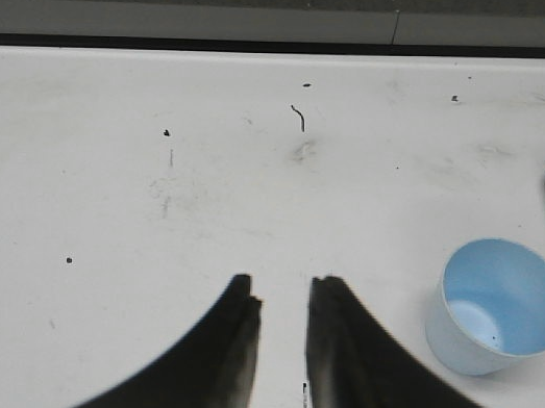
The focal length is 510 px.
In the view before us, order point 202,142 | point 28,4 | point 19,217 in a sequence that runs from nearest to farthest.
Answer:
point 19,217
point 202,142
point 28,4

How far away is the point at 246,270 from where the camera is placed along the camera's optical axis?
1.318 feet

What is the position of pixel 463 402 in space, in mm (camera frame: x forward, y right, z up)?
(73, 27, -28)

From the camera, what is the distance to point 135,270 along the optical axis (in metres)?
0.403

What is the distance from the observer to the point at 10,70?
522 millimetres

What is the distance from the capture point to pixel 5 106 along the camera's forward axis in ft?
1.626

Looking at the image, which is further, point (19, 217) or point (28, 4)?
point (28, 4)

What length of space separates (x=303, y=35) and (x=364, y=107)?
10.5 cm

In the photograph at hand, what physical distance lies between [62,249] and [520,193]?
0.384m

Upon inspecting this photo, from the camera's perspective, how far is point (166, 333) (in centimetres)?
37.5

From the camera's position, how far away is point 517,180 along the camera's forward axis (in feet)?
1.459

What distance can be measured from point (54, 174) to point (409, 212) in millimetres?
306

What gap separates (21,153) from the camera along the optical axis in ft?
1.527

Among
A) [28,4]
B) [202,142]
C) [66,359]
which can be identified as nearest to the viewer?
[66,359]

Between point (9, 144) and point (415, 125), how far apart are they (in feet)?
1.219

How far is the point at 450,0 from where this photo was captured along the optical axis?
0.468m

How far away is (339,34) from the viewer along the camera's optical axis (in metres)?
0.525

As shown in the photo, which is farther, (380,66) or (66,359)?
(380,66)

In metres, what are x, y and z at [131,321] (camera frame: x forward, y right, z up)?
(0.381, -0.102, -0.085)

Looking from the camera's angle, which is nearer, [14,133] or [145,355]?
[145,355]

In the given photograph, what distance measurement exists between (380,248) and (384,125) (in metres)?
0.132

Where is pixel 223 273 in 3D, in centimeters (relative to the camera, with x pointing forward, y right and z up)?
(40.1, -3.8, -5.4)

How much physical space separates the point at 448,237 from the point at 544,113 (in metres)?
0.178
